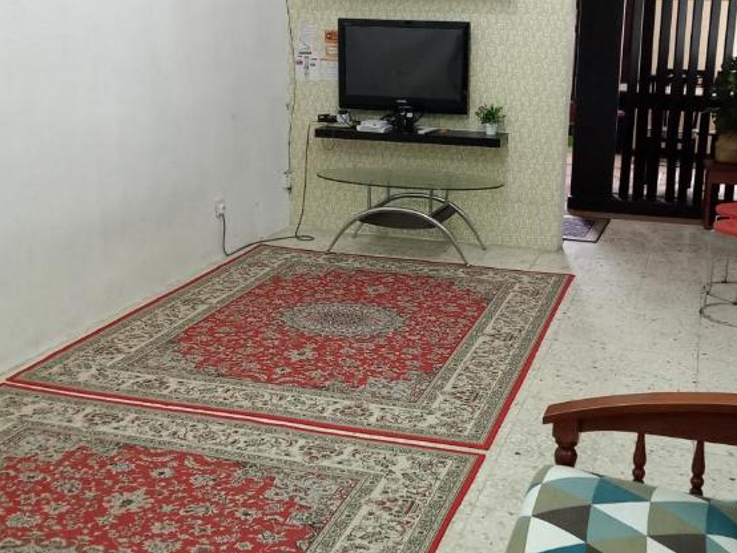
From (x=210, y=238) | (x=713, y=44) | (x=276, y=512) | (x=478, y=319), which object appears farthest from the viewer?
(x=713, y=44)

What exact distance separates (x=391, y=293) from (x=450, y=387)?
1194mm

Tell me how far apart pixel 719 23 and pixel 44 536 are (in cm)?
526

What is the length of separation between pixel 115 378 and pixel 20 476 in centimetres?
78

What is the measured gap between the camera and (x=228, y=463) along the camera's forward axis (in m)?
3.04

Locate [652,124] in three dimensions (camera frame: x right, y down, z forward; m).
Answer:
(1.94, -1.04, 6.56)

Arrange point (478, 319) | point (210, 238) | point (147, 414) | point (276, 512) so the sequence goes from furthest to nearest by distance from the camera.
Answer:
point (210, 238) → point (478, 319) → point (147, 414) → point (276, 512)

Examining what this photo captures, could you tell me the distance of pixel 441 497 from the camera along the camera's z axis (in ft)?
9.27

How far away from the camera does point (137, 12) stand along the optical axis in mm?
4396

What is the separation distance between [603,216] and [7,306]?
4174mm

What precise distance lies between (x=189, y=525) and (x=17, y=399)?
1142 mm

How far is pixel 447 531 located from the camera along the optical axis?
8.70 ft

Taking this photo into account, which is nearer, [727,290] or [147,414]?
[147,414]

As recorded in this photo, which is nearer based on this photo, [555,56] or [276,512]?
[276,512]

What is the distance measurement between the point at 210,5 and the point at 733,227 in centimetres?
279

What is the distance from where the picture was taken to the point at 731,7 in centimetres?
611

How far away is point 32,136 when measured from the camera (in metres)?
3.81

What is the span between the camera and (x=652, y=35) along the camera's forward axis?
6.39 metres

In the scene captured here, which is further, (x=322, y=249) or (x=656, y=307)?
(x=322, y=249)

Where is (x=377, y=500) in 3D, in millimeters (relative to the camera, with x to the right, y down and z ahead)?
(27, 636, 2815)

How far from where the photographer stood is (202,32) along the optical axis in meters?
4.95

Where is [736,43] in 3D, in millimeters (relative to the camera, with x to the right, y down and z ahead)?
(2424, -1538, 6268)

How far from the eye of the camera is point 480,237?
229 inches
